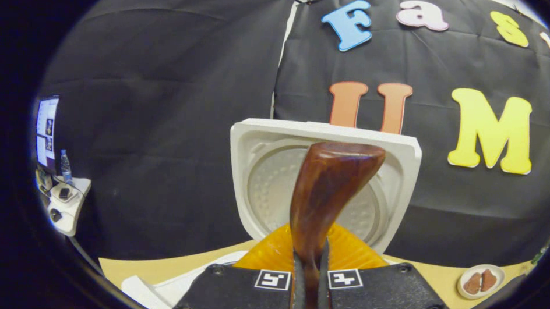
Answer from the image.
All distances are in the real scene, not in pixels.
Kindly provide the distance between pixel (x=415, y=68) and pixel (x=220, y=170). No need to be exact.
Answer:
0.93 metres
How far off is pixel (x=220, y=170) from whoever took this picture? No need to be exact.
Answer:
0.82 metres
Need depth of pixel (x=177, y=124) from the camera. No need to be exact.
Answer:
0.80 metres
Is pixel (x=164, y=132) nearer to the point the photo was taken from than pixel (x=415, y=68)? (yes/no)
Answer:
no
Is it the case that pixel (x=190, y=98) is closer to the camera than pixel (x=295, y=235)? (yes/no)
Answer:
no
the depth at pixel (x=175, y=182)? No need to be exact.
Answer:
0.82 metres
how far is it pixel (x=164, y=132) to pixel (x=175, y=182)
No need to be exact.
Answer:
0.28 metres
